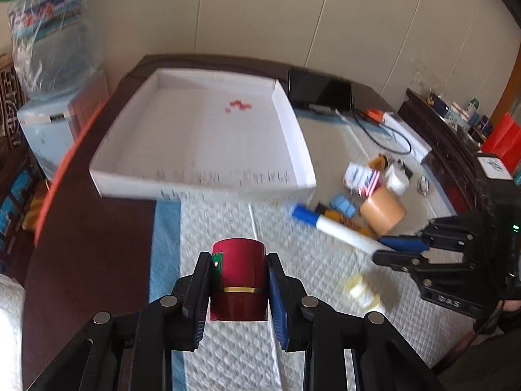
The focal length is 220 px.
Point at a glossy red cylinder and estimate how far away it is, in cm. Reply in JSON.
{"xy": [239, 278], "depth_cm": 9.5}
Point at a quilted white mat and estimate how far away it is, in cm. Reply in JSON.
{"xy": [226, 387], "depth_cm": 13.5}
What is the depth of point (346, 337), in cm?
6.2
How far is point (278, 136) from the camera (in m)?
0.336
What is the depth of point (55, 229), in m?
0.191
